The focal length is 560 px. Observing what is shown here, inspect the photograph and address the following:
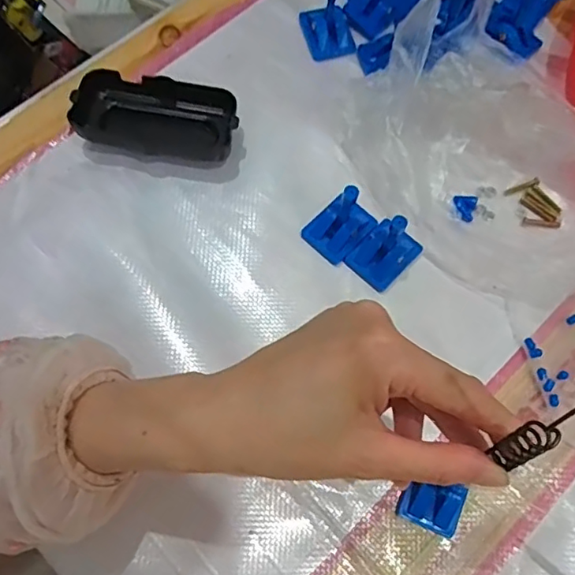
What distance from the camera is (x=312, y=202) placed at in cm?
40.1

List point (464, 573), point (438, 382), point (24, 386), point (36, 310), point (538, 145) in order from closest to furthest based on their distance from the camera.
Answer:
point (438, 382) < point (24, 386) < point (464, 573) < point (36, 310) < point (538, 145)

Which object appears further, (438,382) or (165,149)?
(165,149)

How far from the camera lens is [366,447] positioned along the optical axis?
0.732 ft

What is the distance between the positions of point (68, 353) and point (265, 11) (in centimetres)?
33.6

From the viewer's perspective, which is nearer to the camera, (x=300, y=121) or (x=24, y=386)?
(x=24, y=386)

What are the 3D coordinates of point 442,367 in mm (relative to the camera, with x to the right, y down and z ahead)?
(61, 32, 220)

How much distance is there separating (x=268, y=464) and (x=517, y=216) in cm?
27.4

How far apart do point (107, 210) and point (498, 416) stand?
28.2 centimetres

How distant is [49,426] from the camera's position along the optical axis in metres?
0.23

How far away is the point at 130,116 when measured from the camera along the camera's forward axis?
16.10 inches

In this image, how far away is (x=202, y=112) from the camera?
40.8cm

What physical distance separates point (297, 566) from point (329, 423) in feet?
0.44

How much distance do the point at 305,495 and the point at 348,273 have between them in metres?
0.15

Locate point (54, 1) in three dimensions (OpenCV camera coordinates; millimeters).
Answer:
(-439, -533, 1096)

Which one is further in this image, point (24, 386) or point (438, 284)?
point (438, 284)

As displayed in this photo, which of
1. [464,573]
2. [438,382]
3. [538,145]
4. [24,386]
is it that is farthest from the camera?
[538,145]

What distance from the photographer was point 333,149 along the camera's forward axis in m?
0.41

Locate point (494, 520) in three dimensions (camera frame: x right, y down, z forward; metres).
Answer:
(0.121, 0.137, 0.316)

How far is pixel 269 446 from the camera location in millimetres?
223

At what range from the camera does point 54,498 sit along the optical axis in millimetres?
238

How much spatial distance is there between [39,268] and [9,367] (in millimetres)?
125

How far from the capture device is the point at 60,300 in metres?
0.36
